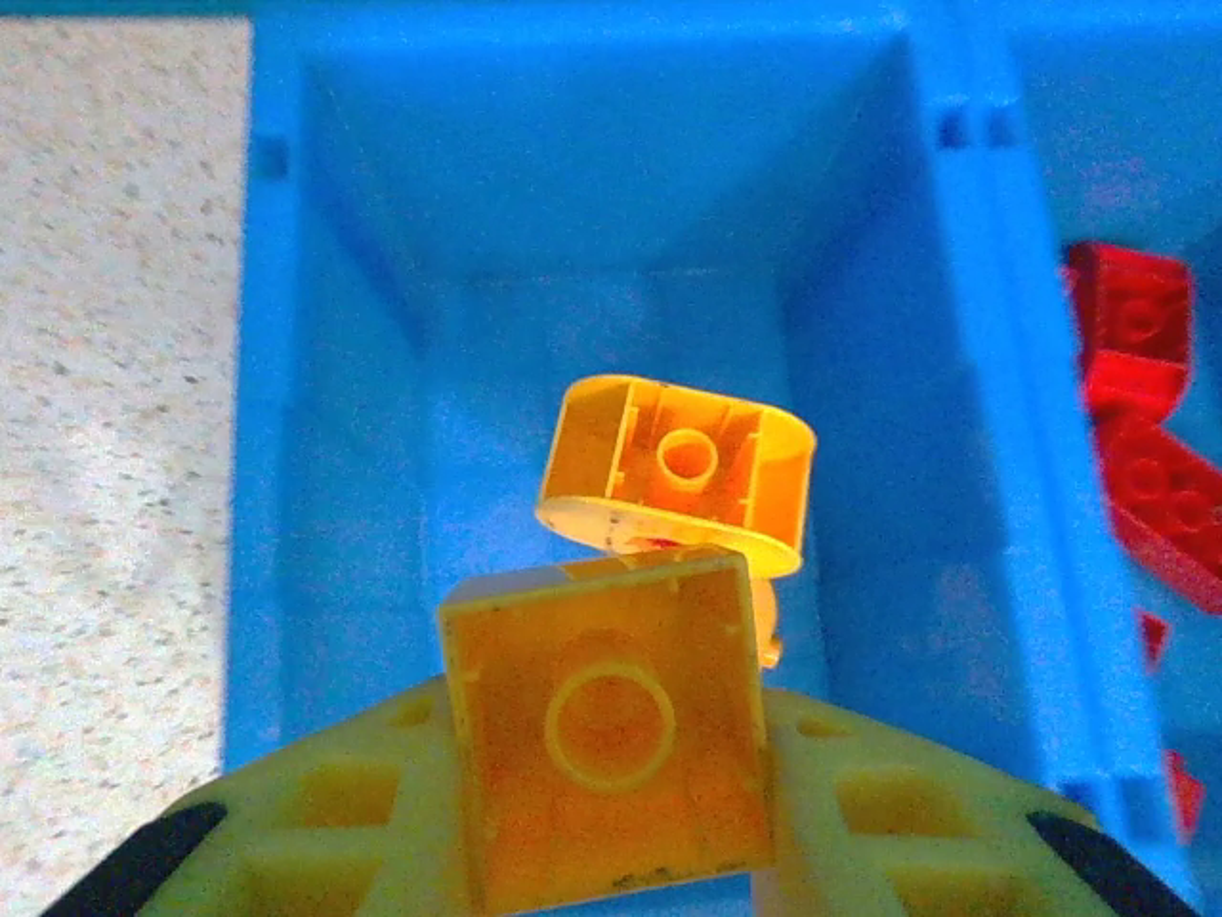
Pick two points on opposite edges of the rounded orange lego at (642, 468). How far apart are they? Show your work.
Actual size ~ 6.1 cm
Edge pixels: (550, 449), (806, 502)
Apparent size = sqrt((806 - 550)**2 + (502 - 449)**2) = 261 px
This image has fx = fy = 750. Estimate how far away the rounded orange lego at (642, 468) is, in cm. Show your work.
Depth = focal length * actual size / apparent size = 750 * 6.1 / 261 = 17.5 cm
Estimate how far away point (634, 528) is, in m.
0.167
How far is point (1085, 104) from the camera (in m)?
0.186
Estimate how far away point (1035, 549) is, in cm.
13.6
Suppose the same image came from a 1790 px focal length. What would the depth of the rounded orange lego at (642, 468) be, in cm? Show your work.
Depth = focal length * actual size / apparent size = 1790 * 6.1 / 261 = 41.8 cm
